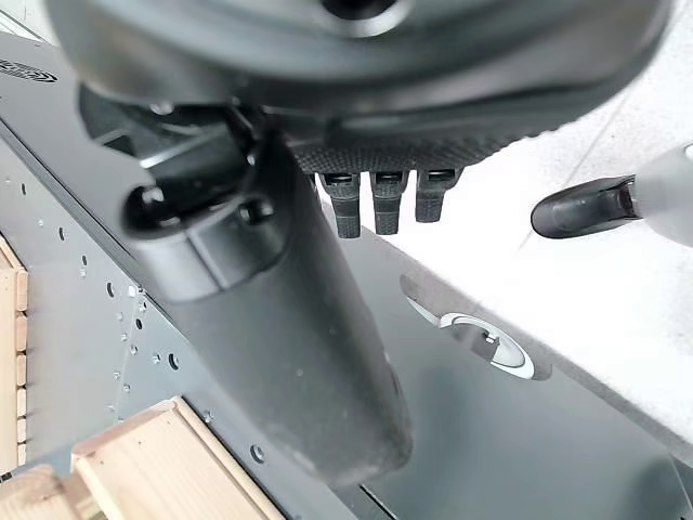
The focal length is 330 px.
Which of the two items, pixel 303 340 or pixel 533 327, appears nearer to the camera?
pixel 303 340

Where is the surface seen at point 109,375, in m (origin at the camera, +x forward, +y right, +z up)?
(0.295, -0.211, -0.095)

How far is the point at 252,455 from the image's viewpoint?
0.217 metres

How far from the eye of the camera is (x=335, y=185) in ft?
0.399

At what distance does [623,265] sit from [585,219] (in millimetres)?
85

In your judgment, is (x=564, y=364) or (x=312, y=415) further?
(x=564, y=364)

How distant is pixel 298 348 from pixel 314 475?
45 mm

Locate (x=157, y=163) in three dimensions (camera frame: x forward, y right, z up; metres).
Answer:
(0.052, -0.030, 0.017)

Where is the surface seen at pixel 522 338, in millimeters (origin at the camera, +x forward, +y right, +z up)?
(530, 292, -111)

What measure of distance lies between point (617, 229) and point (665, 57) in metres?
0.214

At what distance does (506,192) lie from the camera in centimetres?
50.2

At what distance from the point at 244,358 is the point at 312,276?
20 mm

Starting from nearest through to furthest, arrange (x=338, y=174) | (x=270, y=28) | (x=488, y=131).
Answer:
(x=270, y=28)
(x=488, y=131)
(x=338, y=174)

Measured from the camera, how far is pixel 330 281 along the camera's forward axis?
66 mm

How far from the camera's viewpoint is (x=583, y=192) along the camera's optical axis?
0.446 metres

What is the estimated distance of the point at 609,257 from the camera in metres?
0.455

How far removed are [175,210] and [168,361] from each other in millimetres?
232

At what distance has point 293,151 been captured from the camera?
67mm

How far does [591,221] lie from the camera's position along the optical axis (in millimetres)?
446

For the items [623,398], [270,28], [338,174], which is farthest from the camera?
[623,398]

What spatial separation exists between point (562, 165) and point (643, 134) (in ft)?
0.303

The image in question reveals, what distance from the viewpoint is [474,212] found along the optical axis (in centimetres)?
52.8

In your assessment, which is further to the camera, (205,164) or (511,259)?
(511,259)
